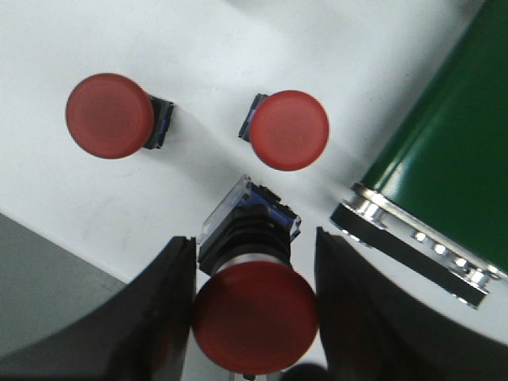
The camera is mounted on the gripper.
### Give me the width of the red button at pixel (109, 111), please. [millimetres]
My estimate is 37 millimetres.

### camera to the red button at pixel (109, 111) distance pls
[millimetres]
Somewhere near 174 millimetres.

